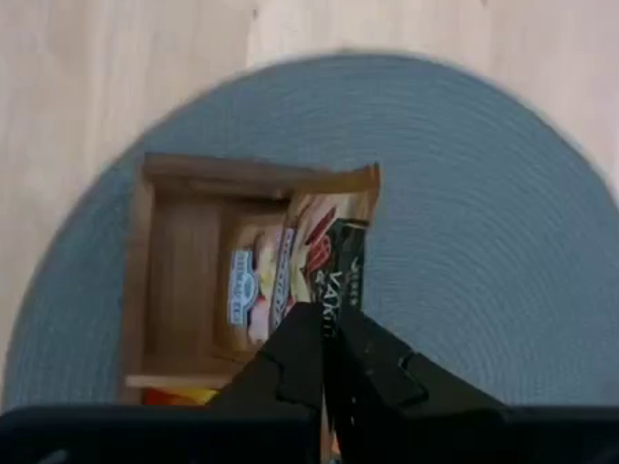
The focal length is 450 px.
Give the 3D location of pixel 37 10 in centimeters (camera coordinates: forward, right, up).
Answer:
(19.8, -12.7, 10.3)

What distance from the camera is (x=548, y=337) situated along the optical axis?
0.27m

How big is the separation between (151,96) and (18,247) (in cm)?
9.3

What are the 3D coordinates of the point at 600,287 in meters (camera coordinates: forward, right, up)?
(0.276, 0.173, -0.033)

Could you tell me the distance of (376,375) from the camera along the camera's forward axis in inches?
2.69

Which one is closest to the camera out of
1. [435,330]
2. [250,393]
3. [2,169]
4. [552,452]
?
[552,452]

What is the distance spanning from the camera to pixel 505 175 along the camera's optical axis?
0.26 meters

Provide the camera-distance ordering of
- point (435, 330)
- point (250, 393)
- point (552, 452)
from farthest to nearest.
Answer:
point (435, 330) → point (250, 393) → point (552, 452)

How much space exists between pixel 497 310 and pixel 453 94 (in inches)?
4.90

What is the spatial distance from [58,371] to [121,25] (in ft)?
0.54

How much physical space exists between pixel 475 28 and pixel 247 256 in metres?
0.19

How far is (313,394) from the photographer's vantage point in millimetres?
62

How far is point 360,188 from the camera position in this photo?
0.396ft

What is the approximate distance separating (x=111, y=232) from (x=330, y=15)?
0.522 feet

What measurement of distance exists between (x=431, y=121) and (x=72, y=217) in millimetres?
192

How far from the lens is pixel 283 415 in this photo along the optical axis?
35 millimetres

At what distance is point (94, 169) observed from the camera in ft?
0.66

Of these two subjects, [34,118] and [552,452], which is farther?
[34,118]

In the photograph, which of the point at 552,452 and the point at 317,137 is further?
the point at 317,137

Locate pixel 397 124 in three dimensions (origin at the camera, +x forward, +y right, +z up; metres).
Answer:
(0.245, 0.047, 0.058)

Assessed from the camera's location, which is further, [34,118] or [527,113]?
[527,113]

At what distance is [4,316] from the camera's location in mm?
188

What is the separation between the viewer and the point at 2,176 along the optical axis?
0.19 meters
